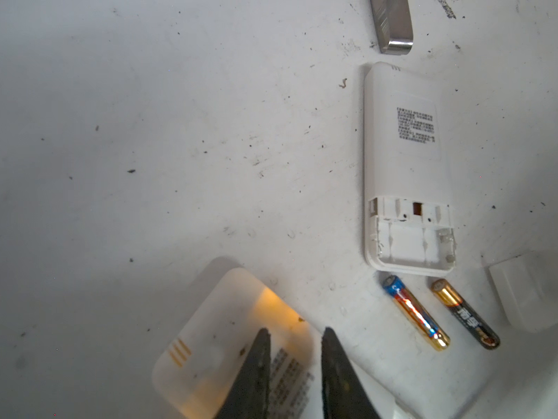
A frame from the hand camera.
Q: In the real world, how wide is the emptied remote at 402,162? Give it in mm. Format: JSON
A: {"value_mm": 53}
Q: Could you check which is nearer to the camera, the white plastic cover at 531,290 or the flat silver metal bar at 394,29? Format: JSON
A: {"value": "white plastic cover"}
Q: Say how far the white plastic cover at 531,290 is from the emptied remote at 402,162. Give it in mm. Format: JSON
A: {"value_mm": 114}
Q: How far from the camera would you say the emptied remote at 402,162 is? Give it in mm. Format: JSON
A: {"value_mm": 137}
